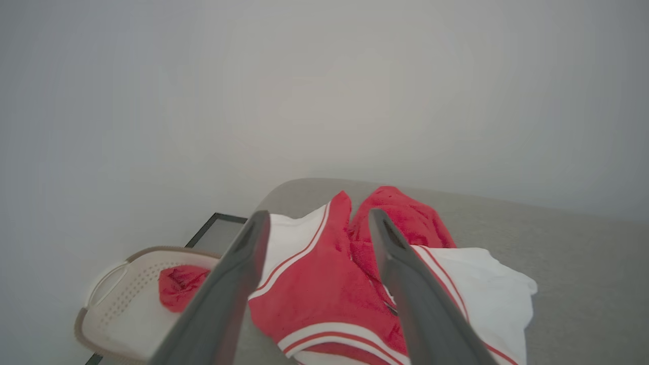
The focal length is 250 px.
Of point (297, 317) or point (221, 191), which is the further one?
point (221, 191)

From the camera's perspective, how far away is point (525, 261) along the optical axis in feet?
1.015

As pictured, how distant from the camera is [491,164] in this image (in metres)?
0.528

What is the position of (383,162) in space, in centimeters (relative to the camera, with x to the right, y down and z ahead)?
(14.3, -3.1, 59.5)

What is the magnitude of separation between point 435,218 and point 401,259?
298 mm

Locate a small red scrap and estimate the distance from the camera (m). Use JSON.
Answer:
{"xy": [175, 287], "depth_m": 0.567}

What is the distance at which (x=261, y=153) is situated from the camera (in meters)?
0.685

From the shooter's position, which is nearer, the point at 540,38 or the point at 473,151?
the point at 540,38

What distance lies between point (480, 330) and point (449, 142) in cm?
38.5

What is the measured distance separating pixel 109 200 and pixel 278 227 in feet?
1.436

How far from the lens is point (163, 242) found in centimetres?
70.8

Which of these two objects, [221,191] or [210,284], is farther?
[221,191]

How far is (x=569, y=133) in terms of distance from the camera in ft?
1.482

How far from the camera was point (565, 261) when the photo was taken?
0.306 metres

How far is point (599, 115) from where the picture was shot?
1.383 ft

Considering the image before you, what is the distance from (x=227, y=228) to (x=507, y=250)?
79.0cm

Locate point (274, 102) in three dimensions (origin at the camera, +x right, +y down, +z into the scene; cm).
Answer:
(-11.3, -17.0, 58.1)

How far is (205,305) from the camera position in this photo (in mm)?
63

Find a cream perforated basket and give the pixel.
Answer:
(127,315)
